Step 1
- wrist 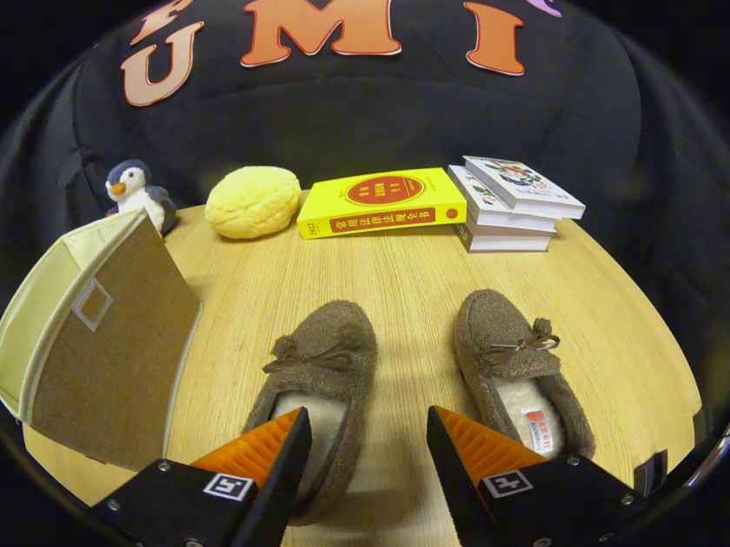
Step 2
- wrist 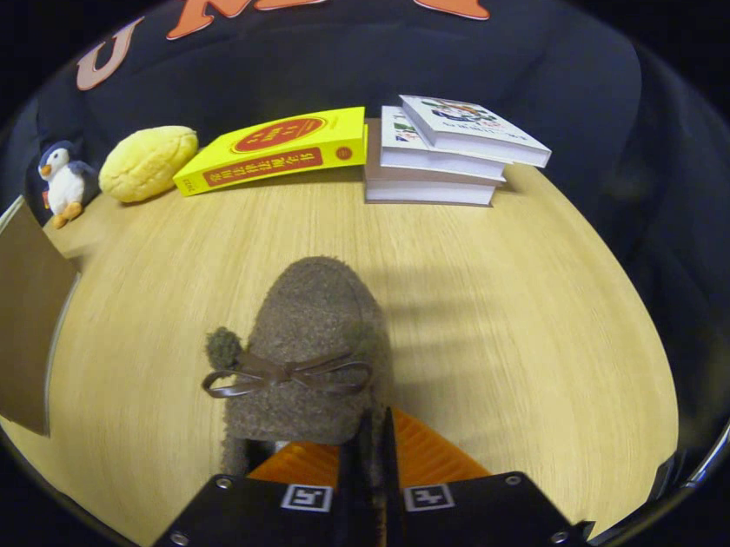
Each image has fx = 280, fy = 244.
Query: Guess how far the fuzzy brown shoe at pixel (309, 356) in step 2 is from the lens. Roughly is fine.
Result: about 5in
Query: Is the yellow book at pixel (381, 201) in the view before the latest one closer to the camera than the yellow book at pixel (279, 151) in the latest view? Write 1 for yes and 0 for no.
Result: 0
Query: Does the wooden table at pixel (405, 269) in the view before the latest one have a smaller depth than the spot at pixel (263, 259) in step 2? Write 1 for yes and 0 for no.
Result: 0
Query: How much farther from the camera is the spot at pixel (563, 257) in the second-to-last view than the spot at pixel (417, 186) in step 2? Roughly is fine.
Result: 4in
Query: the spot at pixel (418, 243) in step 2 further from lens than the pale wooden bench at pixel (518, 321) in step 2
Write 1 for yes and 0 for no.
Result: 1
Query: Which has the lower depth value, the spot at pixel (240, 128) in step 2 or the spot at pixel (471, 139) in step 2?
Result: the spot at pixel (471, 139) in step 2
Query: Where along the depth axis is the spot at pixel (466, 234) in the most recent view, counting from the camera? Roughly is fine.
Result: about 12in
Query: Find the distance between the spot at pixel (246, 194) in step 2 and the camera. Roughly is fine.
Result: about 14in
